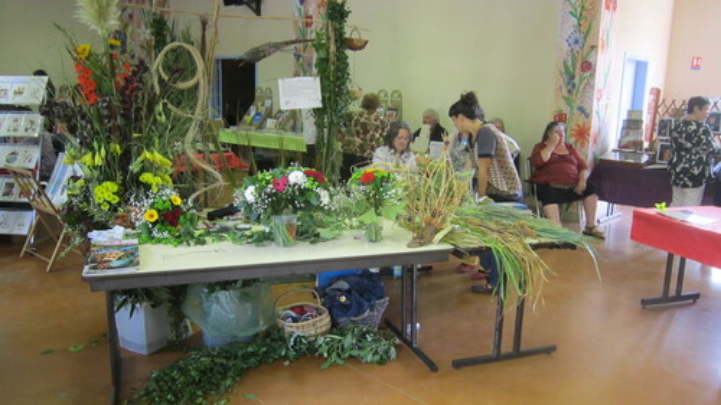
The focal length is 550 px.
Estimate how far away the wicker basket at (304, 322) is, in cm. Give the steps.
Edge pixels: (275, 320), (331, 320)
Physical size ~ 31.8 cm
Size in the image = 331 - 275 = 56 px
Distance from the camera = focal length * physical size / size in the image = 550 * 31.8 / 56 = 312.3 cm
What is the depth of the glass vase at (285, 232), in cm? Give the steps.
Edge pixels: (283, 213), (283, 246)
Physical size ~ 16.7 cm
Size in the image = 246 - 213 = 33 px
Distance from the camera = focal length * physical size / size in the image = 550 * 16.7 / 33 = 278.3 cm
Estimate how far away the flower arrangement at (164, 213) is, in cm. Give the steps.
Edge pixels: (136, 216), (198, 217)
Physical size ~ 33.0 cm
Size in the image = sqrt((198 - 136)**2 + (217 - 216)**2) = 62 px
Distance from the camera = focal length * physical size / size in the image = 550 * 33.0 / 62 = 292.7 cm
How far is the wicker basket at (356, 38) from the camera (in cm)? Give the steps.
Edge pixels: (355, 26), (355, 51)
Physical size ~ 19.6 cm
Size in the image = 51 - 26 = 25 px
Distance from the camera = focal length * physical size / size in the image = 550 * 19.6 / 25 = 431.2 cm
